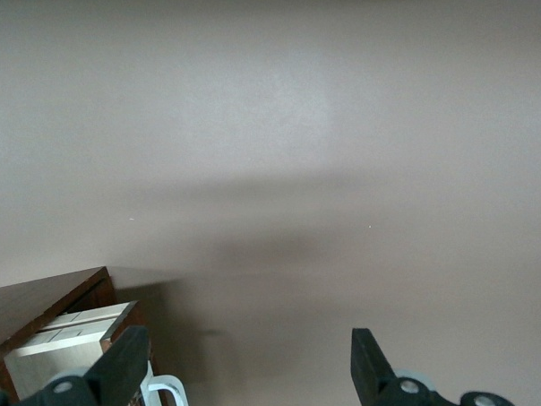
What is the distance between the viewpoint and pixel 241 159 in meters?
0.472

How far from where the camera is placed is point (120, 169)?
1.554 ft

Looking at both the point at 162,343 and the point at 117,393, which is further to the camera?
the point at 162,343

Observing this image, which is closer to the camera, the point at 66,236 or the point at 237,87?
the point at 237,87

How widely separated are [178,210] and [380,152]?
0.289 metres

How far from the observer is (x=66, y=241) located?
1.612ft

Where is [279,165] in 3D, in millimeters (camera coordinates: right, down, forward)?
(12, -51, 474)

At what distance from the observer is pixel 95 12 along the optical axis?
1.439 feet

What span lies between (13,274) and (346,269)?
0.481m

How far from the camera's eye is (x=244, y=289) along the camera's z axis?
506mm

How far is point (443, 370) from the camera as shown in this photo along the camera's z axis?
20.95 inches

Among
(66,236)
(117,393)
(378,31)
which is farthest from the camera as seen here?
(66,236)

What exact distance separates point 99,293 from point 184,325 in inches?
5.05

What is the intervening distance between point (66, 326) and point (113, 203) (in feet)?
0.592

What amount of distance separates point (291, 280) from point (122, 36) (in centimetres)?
39.7

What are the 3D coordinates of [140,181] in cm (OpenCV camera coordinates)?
(-17.9, -2.9, 47.7)

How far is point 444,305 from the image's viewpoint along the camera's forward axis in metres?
0.513

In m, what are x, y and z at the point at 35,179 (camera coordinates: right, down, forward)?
(-0.323, -0.032, 0.476)

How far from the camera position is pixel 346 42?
44.8 centimetres

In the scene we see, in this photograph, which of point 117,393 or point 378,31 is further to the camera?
point 378,31

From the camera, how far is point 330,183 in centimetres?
47.9

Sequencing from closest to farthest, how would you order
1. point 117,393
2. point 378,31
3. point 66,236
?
point 117,393
point 378,31
point 66,236

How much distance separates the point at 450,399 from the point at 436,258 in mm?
237
